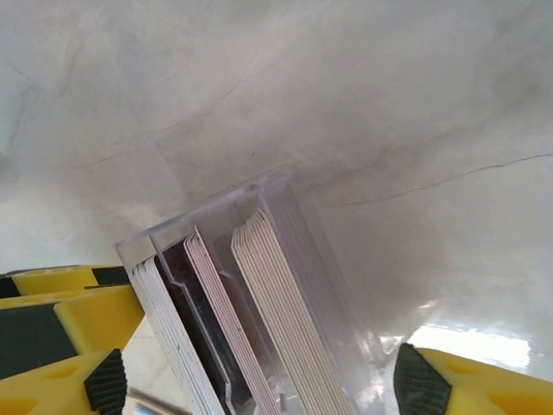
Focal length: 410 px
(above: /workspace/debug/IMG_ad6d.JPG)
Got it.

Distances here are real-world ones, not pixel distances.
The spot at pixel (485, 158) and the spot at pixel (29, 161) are 28.0 cm apart.
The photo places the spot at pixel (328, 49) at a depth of 15.8 cm.
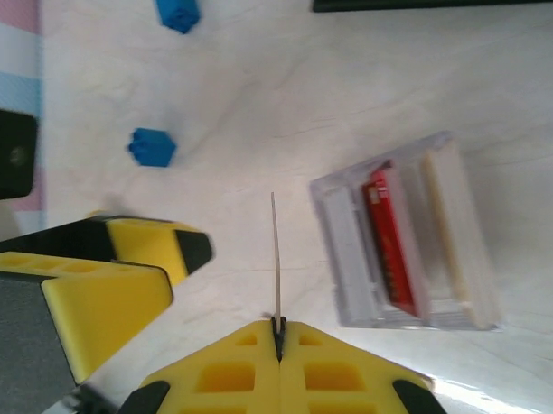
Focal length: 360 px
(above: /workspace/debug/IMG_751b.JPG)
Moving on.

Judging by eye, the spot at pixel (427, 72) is 24.4 cm from the camera.
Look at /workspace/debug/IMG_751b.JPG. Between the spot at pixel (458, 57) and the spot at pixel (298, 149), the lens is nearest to the spot at pixel (458, 57).
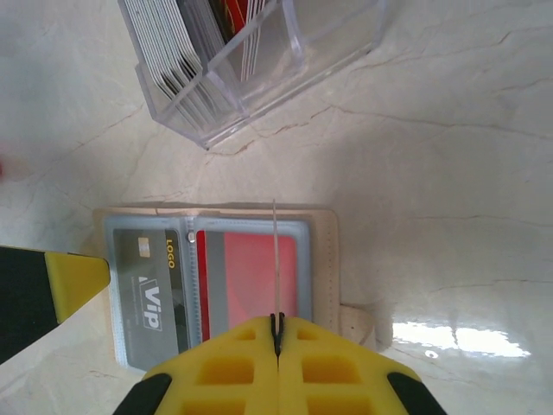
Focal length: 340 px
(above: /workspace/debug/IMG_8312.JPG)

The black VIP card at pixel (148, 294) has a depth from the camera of 19.2 cm.
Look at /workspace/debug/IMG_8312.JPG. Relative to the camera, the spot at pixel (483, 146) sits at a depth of 11.5 cm.
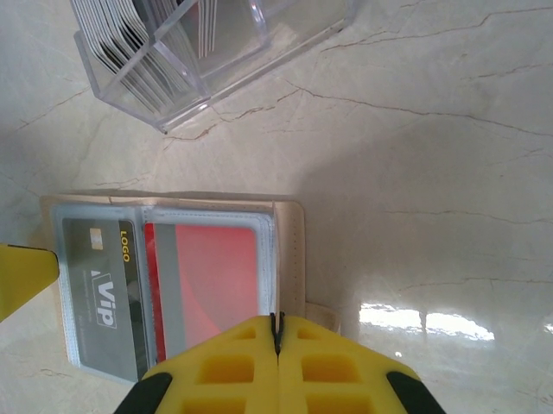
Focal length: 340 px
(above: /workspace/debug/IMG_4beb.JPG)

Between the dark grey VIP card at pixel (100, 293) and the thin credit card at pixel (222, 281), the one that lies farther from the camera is the dark grey VIP card.
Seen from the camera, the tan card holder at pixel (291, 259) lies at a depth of 13.6 cm.
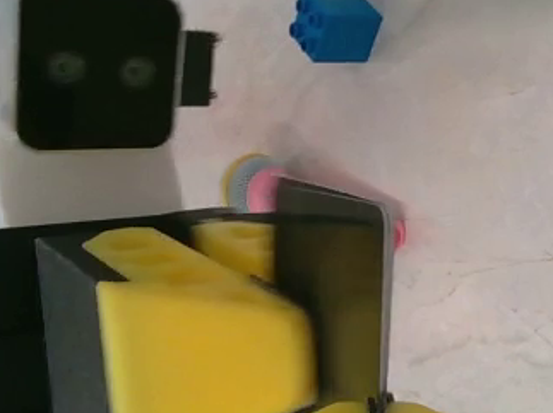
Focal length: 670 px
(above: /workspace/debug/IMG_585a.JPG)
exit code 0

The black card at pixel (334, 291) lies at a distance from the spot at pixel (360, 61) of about 30.6 cm.
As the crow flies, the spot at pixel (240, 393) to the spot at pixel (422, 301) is 28.7 cm.
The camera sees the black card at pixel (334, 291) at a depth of 11.8 cm.
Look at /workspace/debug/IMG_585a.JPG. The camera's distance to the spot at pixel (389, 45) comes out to 38.6 cm.
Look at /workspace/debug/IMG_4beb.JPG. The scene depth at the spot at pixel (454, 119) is 10.8 cm.
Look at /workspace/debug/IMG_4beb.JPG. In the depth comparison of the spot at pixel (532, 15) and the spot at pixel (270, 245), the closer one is the spot at pixel (532, 15).
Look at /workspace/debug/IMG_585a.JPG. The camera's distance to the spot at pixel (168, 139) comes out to 19.1 cm.
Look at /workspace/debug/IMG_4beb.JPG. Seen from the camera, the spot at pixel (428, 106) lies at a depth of 11.0 cm.
